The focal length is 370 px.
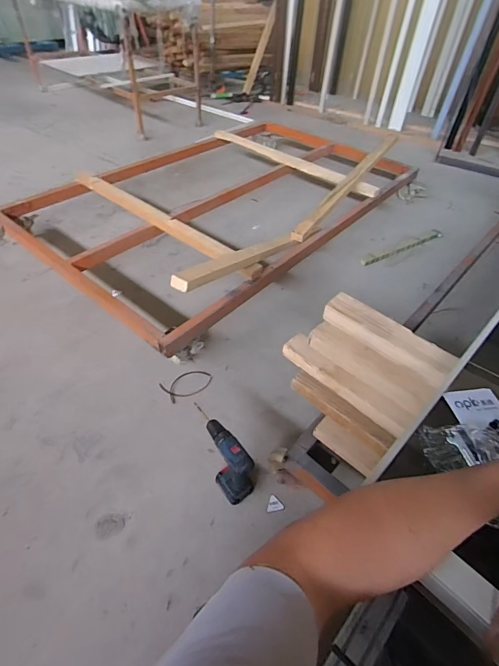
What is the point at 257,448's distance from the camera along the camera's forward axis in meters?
1.08

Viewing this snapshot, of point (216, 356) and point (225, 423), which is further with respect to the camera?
point (216, 356)

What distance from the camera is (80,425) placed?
3.712 ft

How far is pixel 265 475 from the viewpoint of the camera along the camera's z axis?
3.363 feet

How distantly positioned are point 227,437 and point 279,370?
46.0cm

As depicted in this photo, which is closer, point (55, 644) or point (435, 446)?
point (435, 446)

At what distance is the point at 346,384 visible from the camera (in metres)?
0.77

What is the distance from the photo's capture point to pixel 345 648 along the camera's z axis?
0.51 meters

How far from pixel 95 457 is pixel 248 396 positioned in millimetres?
498

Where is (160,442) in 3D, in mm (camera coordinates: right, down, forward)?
(-266, 326, 1097)

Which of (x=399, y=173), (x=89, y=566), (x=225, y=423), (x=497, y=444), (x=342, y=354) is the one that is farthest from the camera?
(x=399, y=173)

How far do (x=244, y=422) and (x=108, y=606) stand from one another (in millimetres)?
562

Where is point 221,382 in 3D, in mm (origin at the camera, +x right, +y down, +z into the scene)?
(-97, 170, 1265)

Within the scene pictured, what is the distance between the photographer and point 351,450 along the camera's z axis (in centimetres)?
81.4

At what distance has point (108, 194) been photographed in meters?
1.81

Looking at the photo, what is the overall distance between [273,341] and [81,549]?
85.0cm

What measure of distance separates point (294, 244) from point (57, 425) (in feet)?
3.80

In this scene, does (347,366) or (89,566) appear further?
(89,566)

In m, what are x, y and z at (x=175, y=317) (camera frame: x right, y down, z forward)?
(-0.325, -0.068, 1.618)

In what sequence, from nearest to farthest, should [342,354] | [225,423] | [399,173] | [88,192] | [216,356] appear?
1. [342,354]
2. [225,423]
3. [216,356]
4. [88,192]
5. [399,173]

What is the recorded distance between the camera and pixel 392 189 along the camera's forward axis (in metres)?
2.24

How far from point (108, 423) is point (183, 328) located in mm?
375

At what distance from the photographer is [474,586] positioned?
14.27 inches
